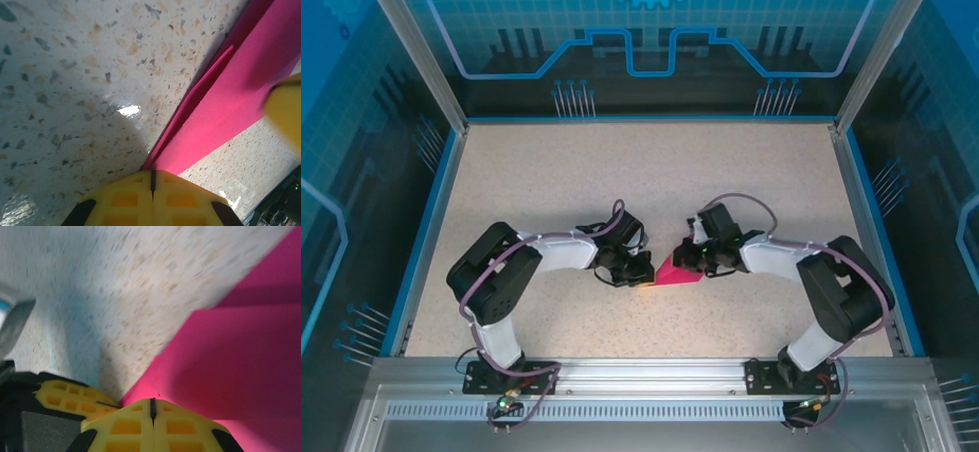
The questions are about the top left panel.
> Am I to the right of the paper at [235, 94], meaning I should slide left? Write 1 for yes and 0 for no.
0
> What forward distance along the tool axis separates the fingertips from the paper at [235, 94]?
0.033 m.
